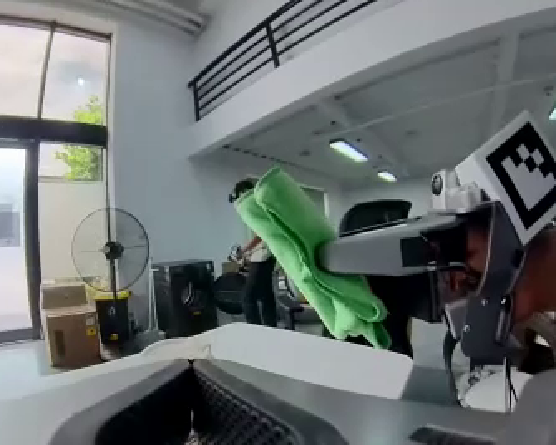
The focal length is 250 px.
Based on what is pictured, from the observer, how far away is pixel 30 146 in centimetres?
195.9

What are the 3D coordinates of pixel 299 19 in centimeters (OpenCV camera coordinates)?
(41.9, -239.1, 265.8)

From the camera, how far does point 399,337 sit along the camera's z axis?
1.068 metres

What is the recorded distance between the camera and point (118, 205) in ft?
8.694

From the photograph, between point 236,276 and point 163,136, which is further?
point 163,136

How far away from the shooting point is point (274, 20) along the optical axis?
2.825 m

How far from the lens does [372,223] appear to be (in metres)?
0.974

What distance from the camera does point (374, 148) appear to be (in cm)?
483.7

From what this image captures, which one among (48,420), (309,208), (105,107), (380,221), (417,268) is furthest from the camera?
(105,107)

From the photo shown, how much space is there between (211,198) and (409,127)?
3.396 metres

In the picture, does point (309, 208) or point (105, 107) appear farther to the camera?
point (105, 107)

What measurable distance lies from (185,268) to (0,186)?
2423 millimetres

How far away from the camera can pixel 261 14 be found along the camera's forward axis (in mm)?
2975

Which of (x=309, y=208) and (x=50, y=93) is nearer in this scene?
(x=309, y=208)

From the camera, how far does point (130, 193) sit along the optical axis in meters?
2.796

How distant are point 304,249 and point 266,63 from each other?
11.181 feet

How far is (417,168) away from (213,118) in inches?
201.77

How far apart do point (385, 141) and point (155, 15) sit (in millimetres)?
4488

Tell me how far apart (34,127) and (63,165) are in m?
0.636

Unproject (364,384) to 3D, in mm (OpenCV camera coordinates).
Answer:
(197, 323, 481)

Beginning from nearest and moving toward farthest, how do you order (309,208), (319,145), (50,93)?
(309,208), (50,93), (319,145)

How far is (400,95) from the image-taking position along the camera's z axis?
10.158 ft

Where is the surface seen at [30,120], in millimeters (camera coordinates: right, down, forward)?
(-2857, -1362, 1943)
